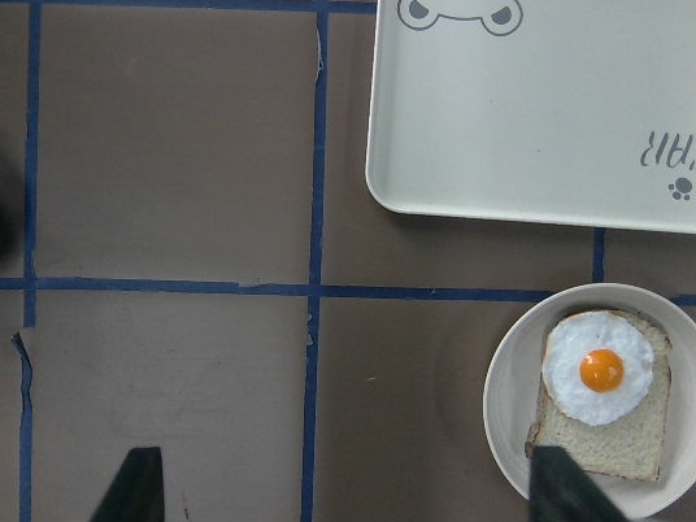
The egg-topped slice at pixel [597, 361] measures 9 cm across.
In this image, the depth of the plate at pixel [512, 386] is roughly 50 cm.
